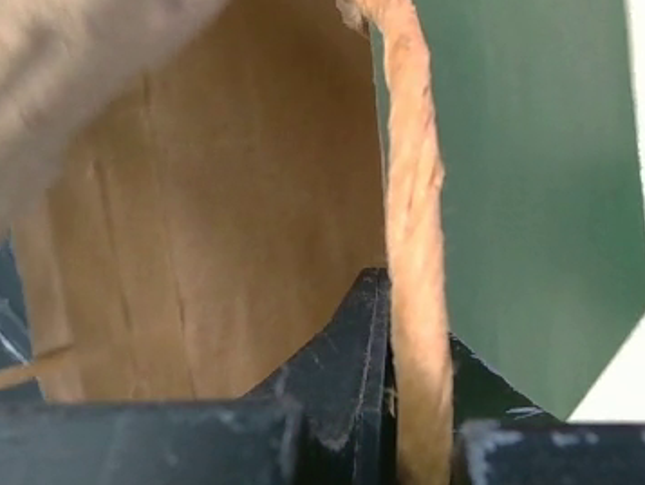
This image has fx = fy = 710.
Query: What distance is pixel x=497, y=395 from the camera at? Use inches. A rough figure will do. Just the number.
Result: 3
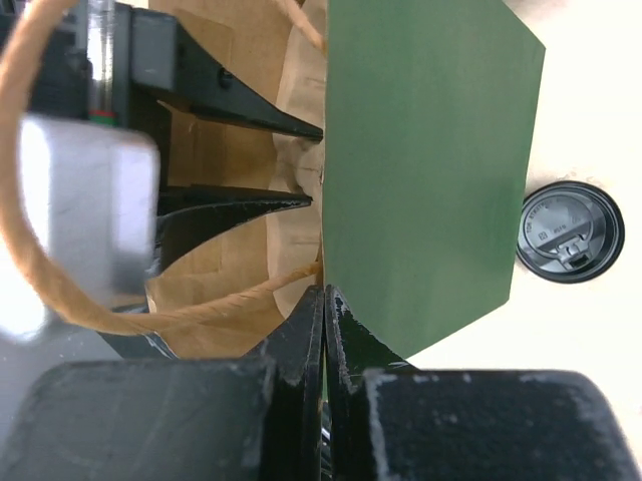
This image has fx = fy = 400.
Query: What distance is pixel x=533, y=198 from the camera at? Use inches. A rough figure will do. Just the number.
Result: 15
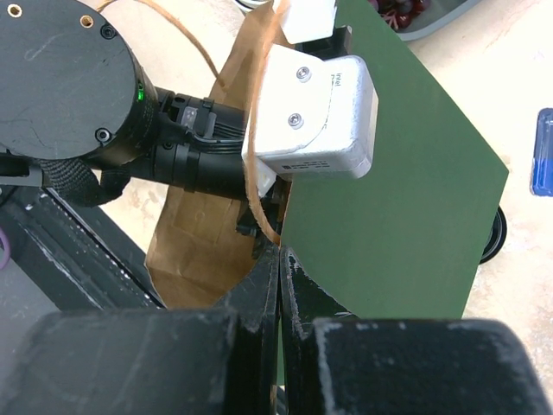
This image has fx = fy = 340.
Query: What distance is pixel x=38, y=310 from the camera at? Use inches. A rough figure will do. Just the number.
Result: 20
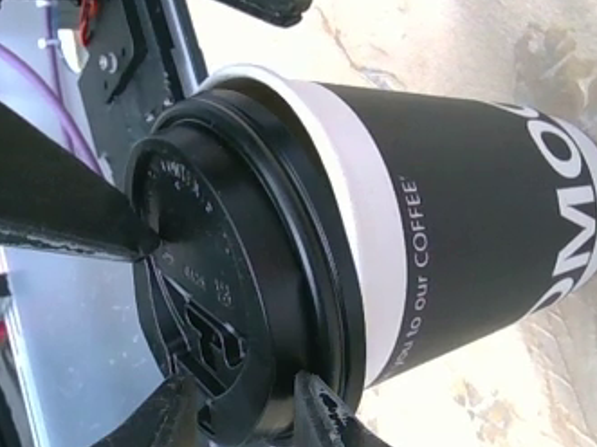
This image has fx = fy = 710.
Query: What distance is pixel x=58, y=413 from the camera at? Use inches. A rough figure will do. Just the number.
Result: 29
